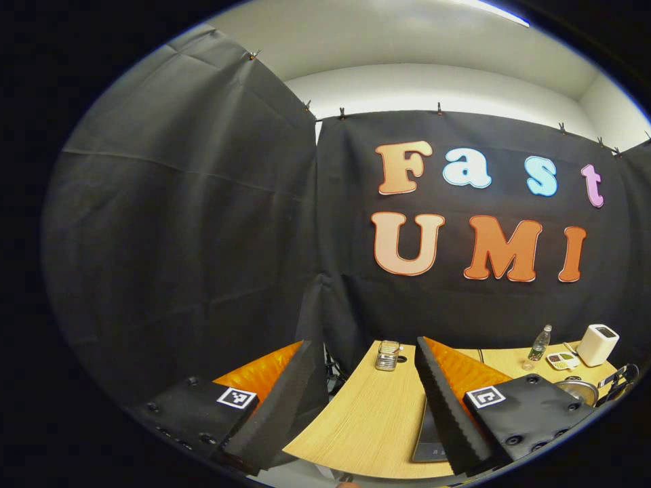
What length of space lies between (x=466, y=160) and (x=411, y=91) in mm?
862

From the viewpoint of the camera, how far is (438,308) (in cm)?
80.7

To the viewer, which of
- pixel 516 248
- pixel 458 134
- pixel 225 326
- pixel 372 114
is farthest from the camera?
pixel 372 114

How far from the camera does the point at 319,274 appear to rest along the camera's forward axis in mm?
999

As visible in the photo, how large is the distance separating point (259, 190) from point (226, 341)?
53.3 centimetres

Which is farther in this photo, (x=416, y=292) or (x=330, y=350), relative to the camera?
(x=330, y=350)

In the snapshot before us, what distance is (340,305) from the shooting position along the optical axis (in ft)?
3.410

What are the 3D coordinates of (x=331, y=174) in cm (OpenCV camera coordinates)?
(2.0, -38.6, 101.4)

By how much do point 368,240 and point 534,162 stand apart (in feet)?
3.059

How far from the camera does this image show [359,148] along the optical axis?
3.199 ft

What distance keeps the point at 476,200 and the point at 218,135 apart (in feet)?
3.211

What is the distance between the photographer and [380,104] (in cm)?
100.3

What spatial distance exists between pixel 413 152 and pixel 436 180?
7.60 inches

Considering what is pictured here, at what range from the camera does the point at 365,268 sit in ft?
3.227

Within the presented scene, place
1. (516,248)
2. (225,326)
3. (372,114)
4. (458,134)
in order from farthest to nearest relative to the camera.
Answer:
1. (372,114)
2. (458,134)
3. (516,248)
4. (225,326)

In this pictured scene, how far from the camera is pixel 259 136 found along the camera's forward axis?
2.102ft

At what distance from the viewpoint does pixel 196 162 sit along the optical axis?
1.482 ft

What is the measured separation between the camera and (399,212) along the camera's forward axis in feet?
2.937

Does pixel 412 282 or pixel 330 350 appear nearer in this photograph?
pixel 412 282

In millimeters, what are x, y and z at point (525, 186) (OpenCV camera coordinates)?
(847, -295, 604)

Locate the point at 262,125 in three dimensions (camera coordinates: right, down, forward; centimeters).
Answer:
(-24.3, -47.1, 63.9)

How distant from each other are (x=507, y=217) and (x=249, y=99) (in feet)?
3.661

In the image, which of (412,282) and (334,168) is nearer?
(412,282)
